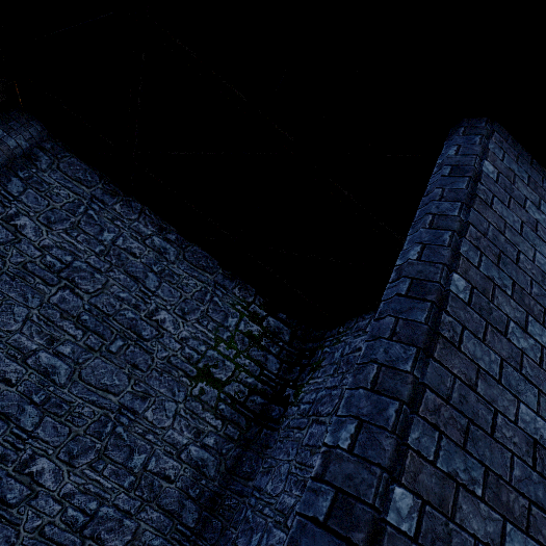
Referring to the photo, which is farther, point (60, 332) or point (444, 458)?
point (60, 332)

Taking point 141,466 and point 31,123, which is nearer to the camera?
point 141,466

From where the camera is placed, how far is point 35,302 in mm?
6514

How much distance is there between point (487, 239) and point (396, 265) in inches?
30.4

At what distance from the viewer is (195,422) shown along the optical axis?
22.8 ft

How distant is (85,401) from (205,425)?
2449 mm

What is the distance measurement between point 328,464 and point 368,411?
1.21 feet

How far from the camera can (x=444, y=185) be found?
10.2ft

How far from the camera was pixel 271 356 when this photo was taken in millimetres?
8258

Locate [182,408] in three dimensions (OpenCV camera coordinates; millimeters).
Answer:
(-1960, 2927, 6936)

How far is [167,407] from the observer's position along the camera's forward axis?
6.82 metres

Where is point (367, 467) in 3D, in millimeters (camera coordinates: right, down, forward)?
(484, 1009, 1683)

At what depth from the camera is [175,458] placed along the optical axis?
6.53 metres

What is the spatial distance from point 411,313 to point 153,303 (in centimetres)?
643

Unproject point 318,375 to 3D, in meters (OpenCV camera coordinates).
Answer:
(0.95, 2.20, 6.95)

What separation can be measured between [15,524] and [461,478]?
23.0 feet

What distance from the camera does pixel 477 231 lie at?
2764 mm

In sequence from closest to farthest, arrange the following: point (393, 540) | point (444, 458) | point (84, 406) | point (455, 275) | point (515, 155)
point (393, 540)
point (444, 458)
point (455, 275)
point (515, 155)
point (84, 406)

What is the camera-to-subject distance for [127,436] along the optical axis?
6317 mm

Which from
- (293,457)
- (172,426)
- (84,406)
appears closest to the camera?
(293,457)

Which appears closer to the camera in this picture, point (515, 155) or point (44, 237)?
point (515, 155)

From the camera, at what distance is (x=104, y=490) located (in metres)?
5.84

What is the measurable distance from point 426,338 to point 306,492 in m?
1.18
